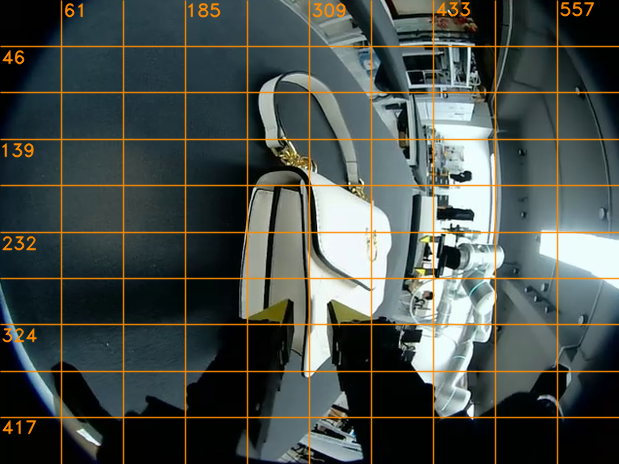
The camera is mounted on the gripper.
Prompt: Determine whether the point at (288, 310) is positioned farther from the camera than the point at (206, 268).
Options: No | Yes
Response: No

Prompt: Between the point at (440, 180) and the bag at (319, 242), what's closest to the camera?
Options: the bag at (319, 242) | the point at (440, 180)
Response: the bag at (319, 242)

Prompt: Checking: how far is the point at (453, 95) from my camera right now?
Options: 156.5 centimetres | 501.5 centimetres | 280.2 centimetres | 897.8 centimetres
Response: 280.2 centimetres

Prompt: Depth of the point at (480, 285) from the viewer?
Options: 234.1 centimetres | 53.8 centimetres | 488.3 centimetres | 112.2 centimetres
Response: 53.8 centimetres

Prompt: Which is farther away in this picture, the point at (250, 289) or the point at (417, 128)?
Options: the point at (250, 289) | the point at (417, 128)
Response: the point at (417, 128)

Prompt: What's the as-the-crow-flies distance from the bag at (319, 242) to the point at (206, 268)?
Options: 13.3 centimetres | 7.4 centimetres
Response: 7.4 centimetres

